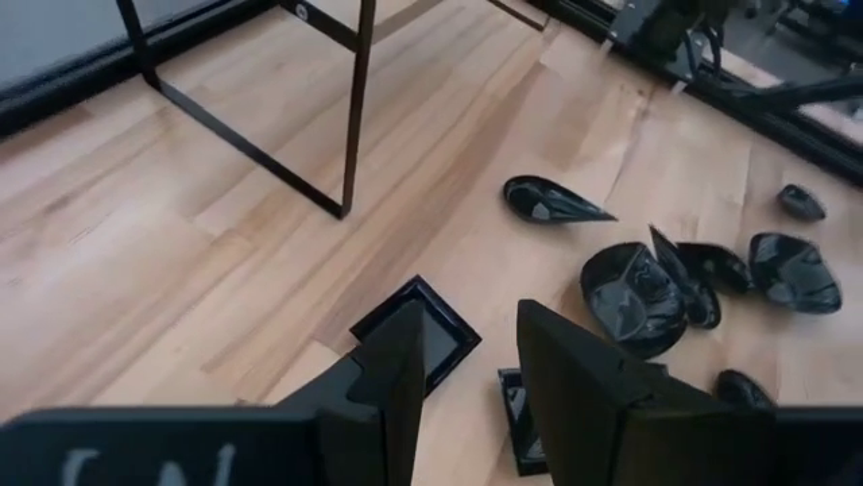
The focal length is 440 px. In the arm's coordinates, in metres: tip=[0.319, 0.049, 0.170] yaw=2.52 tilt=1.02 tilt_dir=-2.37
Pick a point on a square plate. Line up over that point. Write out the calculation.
Square plate: at (451, 338)
Spot straight below the gripper: (369, 464)
Gap right in the picture ≈ 0.046 m
Gap up in the picture ≈ 0.077 m
Picture right, in the arm's axes = (cos(yaw), sin(yaw)) = (cos(2.52), sin(2.52)) = (-0.813, 0.582)
Picture up, in the arm's axes = (-sin(yaw), cos(yaw)) = (-0.582, -0.813)
Move = gap right * picture right + gap up * picture up = 0.046 * (-0.813, 0.582) + 0.077 * (-0.582, -0.813) = (-0.082, -0.036) m
New position = tip + move = (0.319, 0.049) + (-0.082, -0.036) = (0.237, 0.013) m
Distance to move = sqrt((-0.082)^2 + (-0.036)^2) = 0.090 m
Lined up before moving (within 0.02 m)? 0.090 >= 0.02, so no
